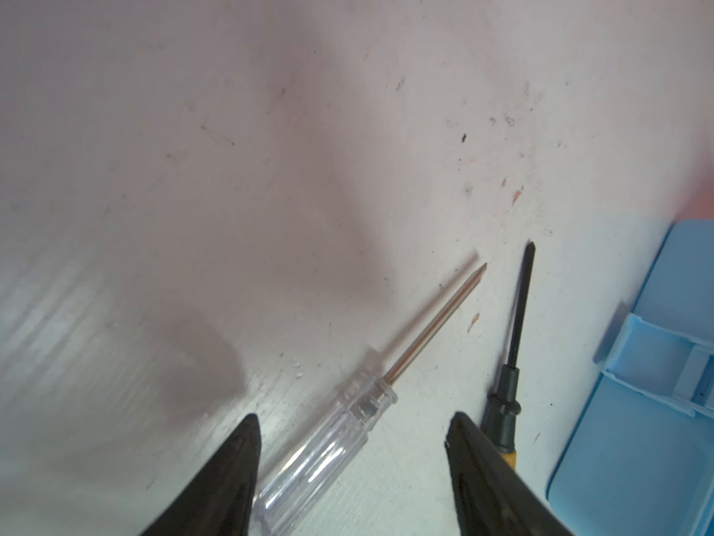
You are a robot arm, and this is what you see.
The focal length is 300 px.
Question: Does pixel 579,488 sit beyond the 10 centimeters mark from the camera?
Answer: yes

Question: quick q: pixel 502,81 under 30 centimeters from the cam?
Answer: yes

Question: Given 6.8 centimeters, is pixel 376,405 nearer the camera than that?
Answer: no

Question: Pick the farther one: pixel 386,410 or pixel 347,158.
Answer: pixel 386,410

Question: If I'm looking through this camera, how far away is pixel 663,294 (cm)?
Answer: 24.0 centimeters

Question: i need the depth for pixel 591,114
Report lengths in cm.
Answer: 17.3 centimeters

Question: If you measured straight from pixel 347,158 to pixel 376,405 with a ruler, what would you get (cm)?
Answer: 9.7 centimeters

